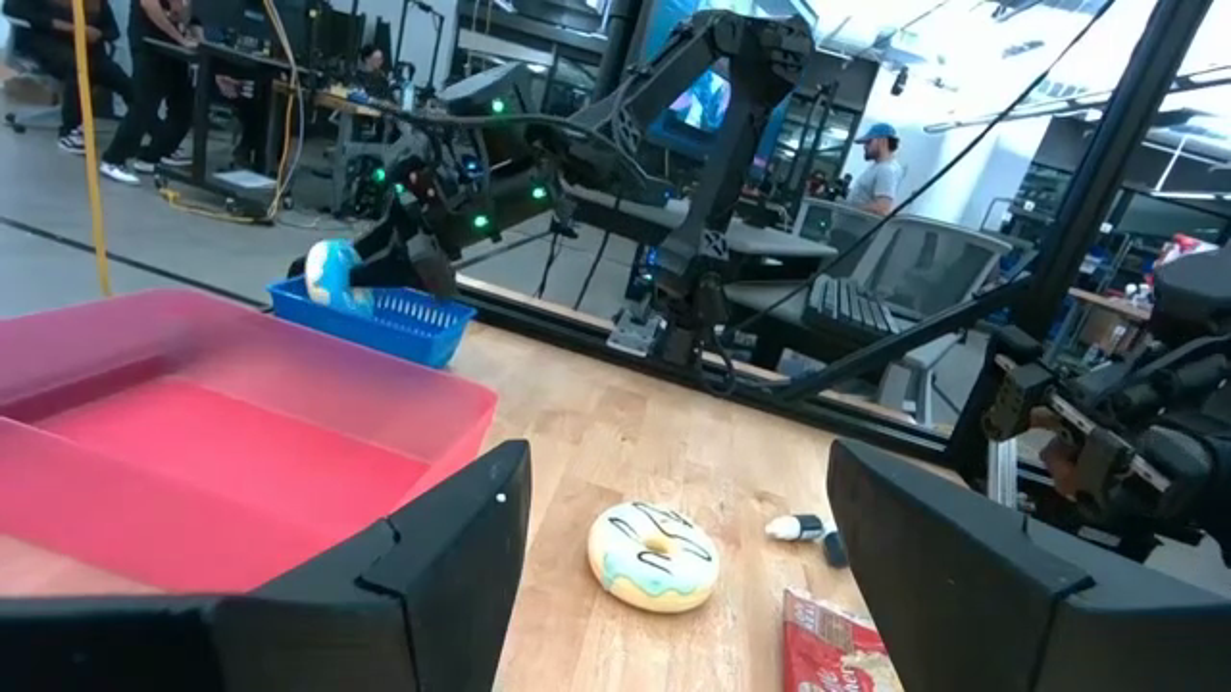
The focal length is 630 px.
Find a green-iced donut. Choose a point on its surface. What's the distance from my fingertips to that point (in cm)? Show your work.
Where the fingertips would meet: at (678, 463), depth ≈ 11.0 cm
Green-iced donut: at (654, 554), depth ≈ 37.1 cm
Forward = object depth - fingertip depth = 37.1 - 11.0 = 26.1 cm
Right of the fingertips ≈ 1.0 cm
Down from the fingertips ≈ 10.0 cm
Total distance = √(forward² + right² + down²) = √(26.1² + 1.0² + 10.0²) = 28.0 cm
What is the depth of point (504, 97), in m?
0.52
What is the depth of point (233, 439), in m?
0.40
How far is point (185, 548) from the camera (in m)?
0.27
